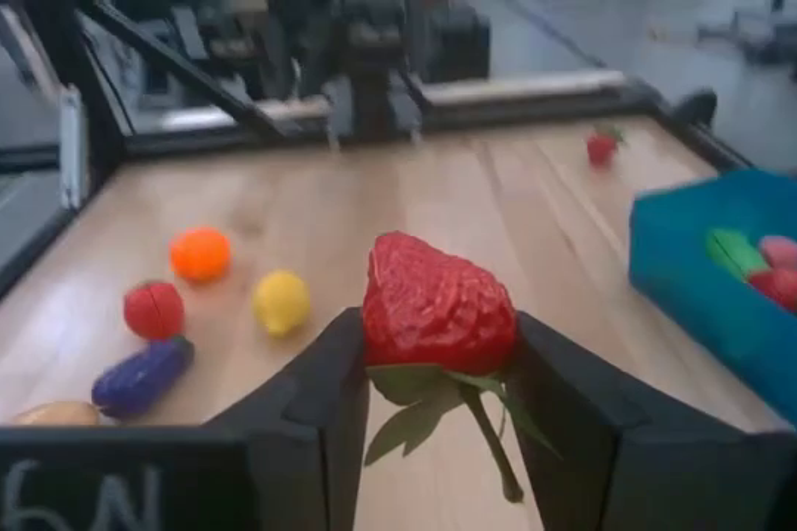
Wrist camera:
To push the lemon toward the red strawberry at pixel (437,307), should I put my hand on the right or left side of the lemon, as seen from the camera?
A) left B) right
A) left
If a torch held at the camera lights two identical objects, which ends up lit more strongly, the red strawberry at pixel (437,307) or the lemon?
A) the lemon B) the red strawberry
B) the red strawberry
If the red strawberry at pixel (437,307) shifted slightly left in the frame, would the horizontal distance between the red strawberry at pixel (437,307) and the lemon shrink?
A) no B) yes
B) yes
